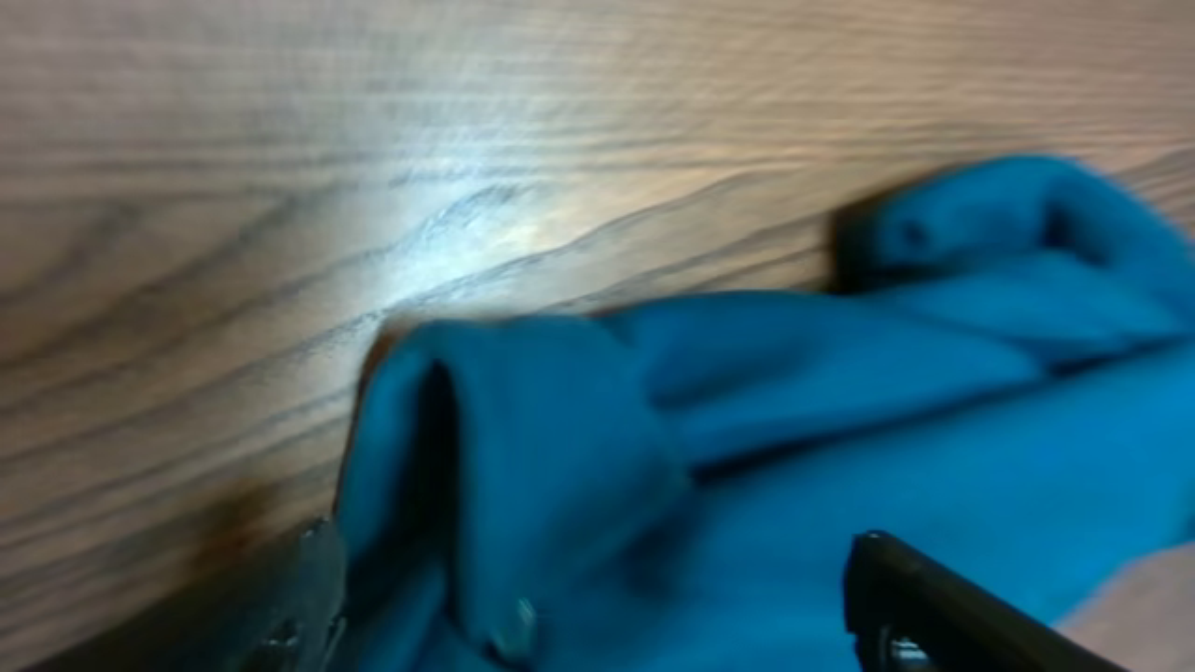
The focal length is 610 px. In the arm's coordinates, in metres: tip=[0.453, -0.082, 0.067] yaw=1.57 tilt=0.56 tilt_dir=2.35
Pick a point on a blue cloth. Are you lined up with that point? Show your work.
Blue cloth: pixel (624, 469)
Where the gripper would land: (533, 492)
Offset right in the image ≈ 0.022 m
Offset up in the image ≈ 0.002 m
Image right, in the arm's axes = (cos(yaw), sin(yaw)) = (cos(1.57), sin(1.57)) = (0.001, 1.000)
Image up, in the arm's axes = (-sin(yaw), cos(yaw)) = (-1.000, 0.001)
Move = offset right × image right + offset up × image up = 0.022 × (0.001, 1.000) + 0.002 × (-1.000, 0.001) = (-0.002, 0.022) m
Goal = tip + move = (0.453, -0.082) + (-0.002, 0.022) = (0.451, -0.060) m
Length of the move = √((-0.002)² + 0.022²) = 0.022 m
Lined up (within 0.02 m)? 0.022 ≥ 0.02, so no
